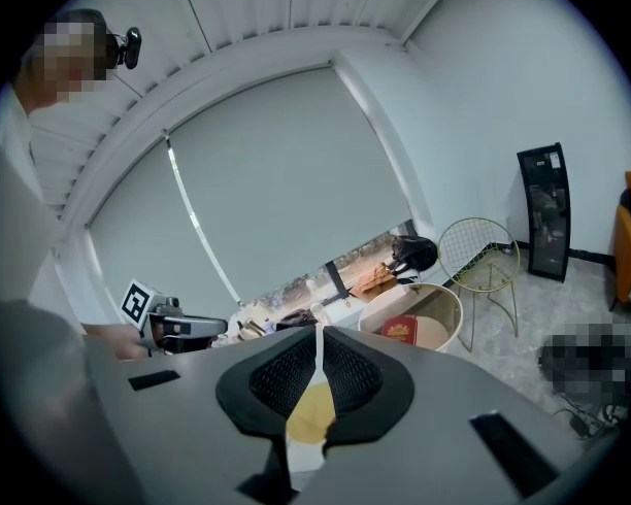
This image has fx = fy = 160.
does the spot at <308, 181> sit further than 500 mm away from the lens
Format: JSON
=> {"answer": true}
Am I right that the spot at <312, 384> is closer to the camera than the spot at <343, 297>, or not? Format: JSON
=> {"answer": true}
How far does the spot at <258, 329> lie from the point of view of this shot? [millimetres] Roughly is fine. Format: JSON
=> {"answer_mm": 1233}
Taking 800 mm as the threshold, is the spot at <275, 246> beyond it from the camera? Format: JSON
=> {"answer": true}
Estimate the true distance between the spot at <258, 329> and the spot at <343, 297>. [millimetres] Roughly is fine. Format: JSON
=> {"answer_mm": 808}
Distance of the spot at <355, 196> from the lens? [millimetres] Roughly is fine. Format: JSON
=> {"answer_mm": 1229}
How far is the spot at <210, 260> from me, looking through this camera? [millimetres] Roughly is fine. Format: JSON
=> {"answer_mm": 1135}
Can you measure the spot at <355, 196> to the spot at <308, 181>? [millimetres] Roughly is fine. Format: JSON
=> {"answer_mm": 399}
